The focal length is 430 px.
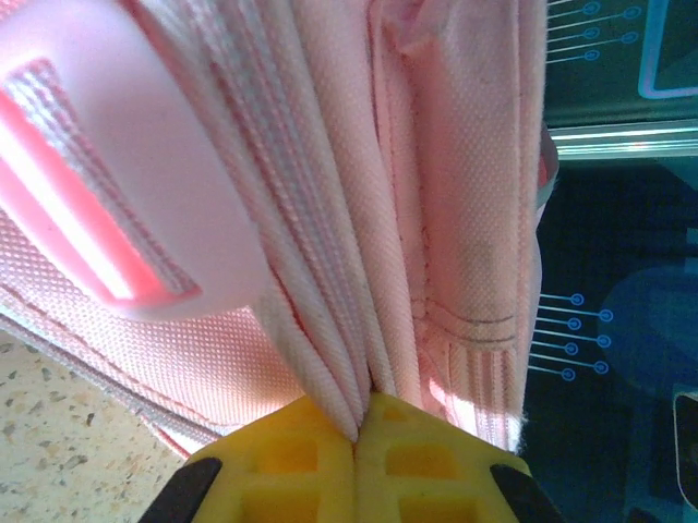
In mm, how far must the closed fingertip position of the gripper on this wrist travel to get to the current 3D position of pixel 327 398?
25

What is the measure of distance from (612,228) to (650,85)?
0.200m

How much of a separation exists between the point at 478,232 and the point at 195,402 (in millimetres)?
65

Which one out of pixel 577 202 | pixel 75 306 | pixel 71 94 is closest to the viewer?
pixel 71 94

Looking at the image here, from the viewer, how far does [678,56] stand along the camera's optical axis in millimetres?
507

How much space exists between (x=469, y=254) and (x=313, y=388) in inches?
1.58

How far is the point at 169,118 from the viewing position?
0.053 m

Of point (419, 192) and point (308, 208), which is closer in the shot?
point (308, 208)

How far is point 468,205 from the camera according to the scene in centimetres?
8.0

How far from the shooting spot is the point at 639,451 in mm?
539

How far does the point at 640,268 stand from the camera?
0.602 m

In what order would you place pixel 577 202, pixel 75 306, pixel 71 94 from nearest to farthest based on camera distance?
pixel 71 94, pixel 75 306, pixel 577 202

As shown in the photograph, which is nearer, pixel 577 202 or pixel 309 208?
pixel 309 208

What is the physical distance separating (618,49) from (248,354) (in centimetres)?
62.9

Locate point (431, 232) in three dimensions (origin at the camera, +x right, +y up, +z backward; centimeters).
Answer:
(1.7, 0.6, -8.8)

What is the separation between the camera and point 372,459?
6.4 centimetres

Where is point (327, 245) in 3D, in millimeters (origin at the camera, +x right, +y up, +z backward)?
(-3, 2, -68)

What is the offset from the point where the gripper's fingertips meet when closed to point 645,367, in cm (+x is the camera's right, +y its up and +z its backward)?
(39.6, -10.9, -47.1)

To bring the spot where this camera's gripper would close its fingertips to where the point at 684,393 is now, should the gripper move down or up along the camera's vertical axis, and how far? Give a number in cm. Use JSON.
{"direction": "down", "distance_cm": 13.6}

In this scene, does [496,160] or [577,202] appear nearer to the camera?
[496,160]

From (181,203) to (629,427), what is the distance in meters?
0.669

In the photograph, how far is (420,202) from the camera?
0.087 metres

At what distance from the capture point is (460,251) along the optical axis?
0.085 metres

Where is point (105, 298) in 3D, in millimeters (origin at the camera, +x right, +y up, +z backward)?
(-36, -6, -63)

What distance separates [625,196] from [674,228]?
0.260 feet

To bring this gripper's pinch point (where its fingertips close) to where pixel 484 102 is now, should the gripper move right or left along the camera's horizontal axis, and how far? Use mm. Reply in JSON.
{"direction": "right", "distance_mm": 22}

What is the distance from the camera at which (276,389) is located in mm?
81
